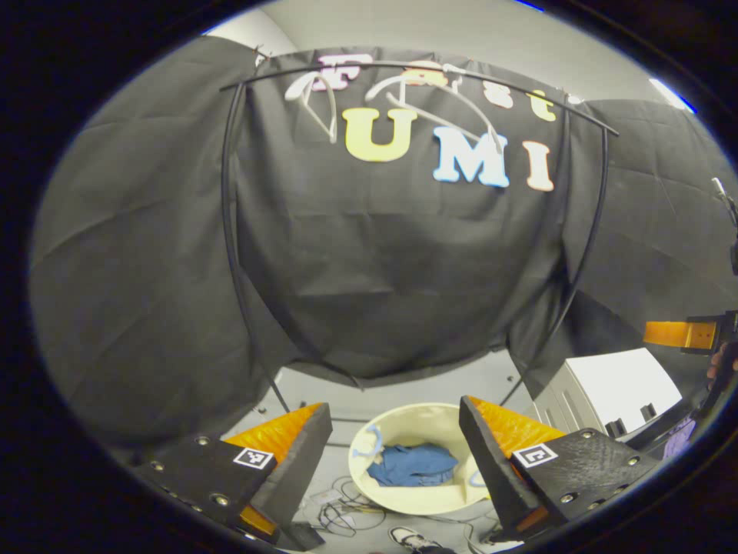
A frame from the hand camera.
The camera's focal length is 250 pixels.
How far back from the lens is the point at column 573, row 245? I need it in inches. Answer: 36.9 inches.
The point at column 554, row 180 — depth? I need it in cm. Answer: 93.1 centimeters.
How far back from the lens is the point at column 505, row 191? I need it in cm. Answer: 95.7 centimeters.
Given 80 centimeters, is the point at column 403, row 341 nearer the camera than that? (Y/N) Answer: N.
